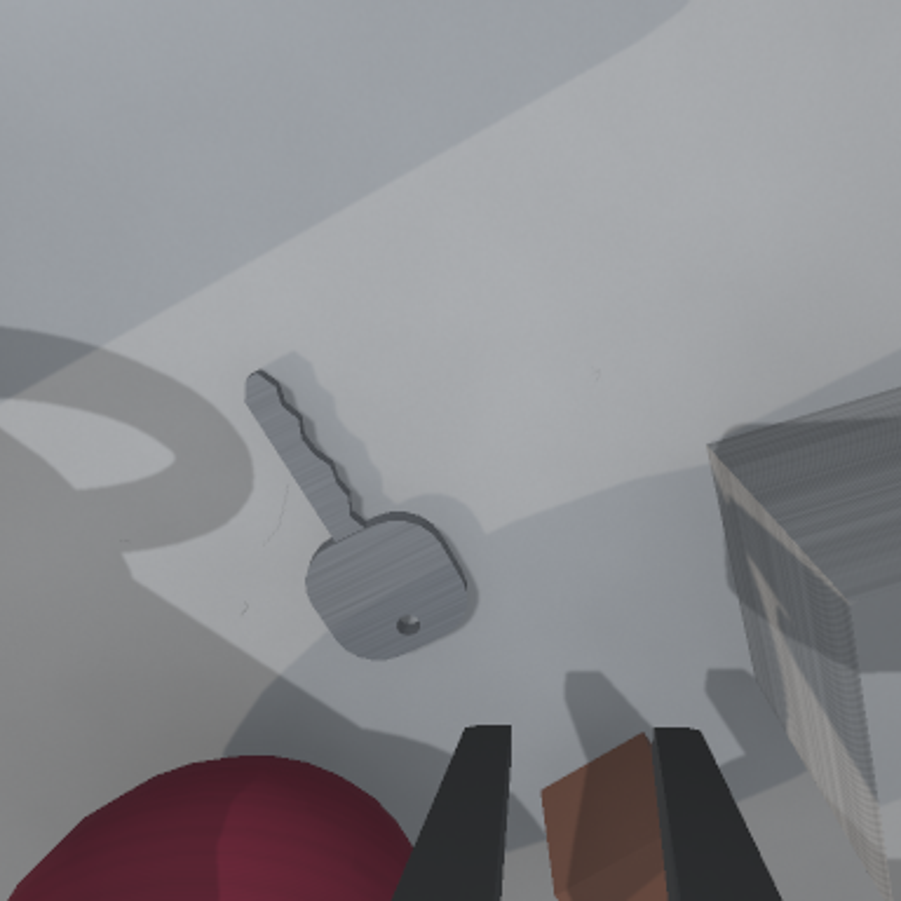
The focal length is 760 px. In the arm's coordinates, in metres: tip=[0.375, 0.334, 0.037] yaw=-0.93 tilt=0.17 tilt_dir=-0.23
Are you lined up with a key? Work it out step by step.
Key: pixel (362, 552)
Where the gripper would land: (552, 605)
Error right in the image ≈ -0.031 m
Error up in the image ≈ 0.015 m
Image right, in the arm's axes = (cos(yaw), sin(yaw)) = (cos(-0.93), sin(-0.93)) = (0.598, -0.802)
Image up, in the arm's axes = (-sin(yaw), cos(yaw)) = (0.802, 0.598)
Move = error right × image right + error up × image up = -0.031 × (0.598, -0.802) + 0.015 × (0.802, 0.598) = (-0.007, 0.034) m
Goal = tip + move = (0.375, 0.334) + (-0.007, 0.034) = (0.368, 0.368) m
Distance to move = √((-0.007)² + 0.034²) = 0.035 m
Lined up (within 0.02 m)? 0.035 ≥ 0.02, so no
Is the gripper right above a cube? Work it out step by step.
Cube: pixel (606, 829)
Where the gripper would land: (552, 605)
Error right in the image ≈ 0.007 m
Error up in the image ≈ -0.035 m
Image right, in the arm's axes = (cos(yaw), sin(yaw)) = (cos(-0.93), sin(-0.93)) = (0.598, -0.802)
Image up, in the arm's axes = (-sin(yaw), cos(yaw)) = (0.802, 0.598)
Move = error right × image right + error up × image up = 0.007 × (0.598, -0.802) + (-0.035) × (0.802, 0.598) = (-0.024, -0.027) m
Goal = tip + move = (0.375, 0.334) + (-0.024, -0.027) = (0.351, 0.307) m
Distance to move = √((-0.024)² + (-0.027)²) = 0.036 m
Lined up (within 0.02 m)? 0.036 ≥ 0.02, so no
